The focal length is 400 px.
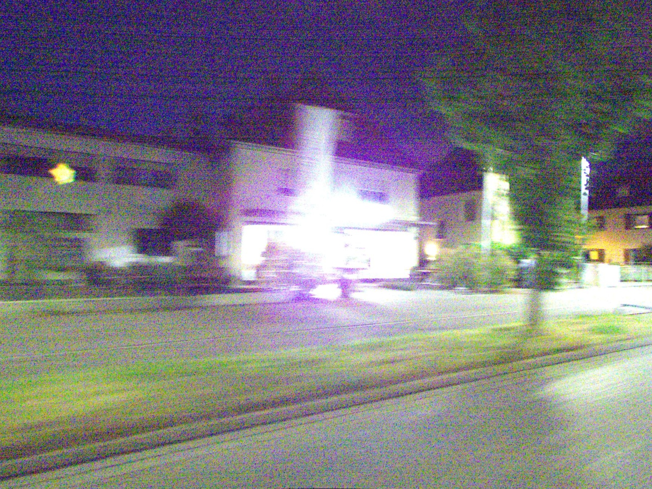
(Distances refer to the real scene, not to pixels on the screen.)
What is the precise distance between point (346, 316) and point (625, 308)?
7980 millimetres

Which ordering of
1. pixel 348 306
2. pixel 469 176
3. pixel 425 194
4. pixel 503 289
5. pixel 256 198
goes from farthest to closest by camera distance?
pixel 425 194
pixel 469 176
pixel 256 198
pixel 503 289
pixel 348 306

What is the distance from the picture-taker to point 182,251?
62.7ft

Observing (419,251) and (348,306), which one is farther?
(419,251)

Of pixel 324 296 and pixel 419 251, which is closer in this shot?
pixel 324 296

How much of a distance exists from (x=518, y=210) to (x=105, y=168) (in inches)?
662

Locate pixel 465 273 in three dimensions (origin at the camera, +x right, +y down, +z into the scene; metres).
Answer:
(6.12, 1.23, 17.56)

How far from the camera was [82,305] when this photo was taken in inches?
353

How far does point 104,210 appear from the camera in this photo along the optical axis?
1757cm

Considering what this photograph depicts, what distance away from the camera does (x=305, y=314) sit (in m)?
8.83

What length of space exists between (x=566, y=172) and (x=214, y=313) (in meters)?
7.33

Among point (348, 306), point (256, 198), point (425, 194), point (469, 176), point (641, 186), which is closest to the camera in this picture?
point (348, 306)

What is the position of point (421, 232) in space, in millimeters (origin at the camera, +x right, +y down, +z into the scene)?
(7293, -865, 30504)

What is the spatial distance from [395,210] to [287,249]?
10.4 meters

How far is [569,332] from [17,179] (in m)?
19.3

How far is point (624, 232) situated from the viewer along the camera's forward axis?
115 ft

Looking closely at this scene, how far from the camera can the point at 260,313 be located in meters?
8.85

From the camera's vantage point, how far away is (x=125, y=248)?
17948 millimetres

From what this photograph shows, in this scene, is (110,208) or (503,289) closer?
(503,289)

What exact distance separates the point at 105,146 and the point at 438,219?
21.6 metres

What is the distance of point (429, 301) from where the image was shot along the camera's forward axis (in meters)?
11.4

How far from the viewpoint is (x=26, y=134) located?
16245mm

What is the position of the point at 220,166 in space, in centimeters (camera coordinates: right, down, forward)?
(-490, -348, 1869)
